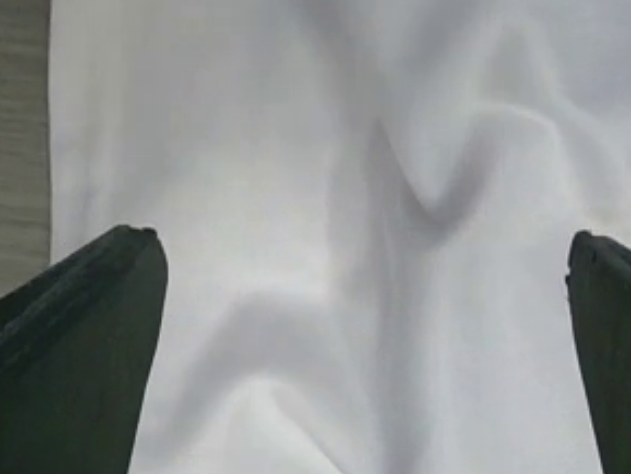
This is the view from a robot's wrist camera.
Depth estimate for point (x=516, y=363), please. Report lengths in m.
0.240m
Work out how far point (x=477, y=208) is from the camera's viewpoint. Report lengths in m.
0.219m
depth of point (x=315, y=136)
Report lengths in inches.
10.0in
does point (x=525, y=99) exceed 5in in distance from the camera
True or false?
True
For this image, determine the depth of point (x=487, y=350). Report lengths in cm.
23.7cm
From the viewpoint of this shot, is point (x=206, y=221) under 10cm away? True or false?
False
